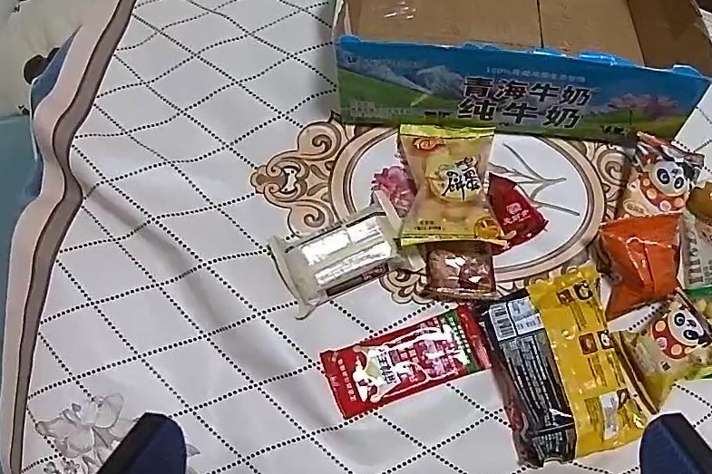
### To put the yellow-and-black packet seen at (579,356) on the opposite side of the red packet seen at (402,370) in the camera's view, should it be moved right or left?
Left

### From the camera's view, does putting your hand on the right side of the yellow-and-black packet seen at (579,356) and pushing move the yellow-and-black packet seen at (579,356) toward the red packet seen at (402,370)?
Yes

### Moving the quilted bed cover seen at (189,202) the least distance sideways to touch a side border, which border, left or right, would it touch?
Left

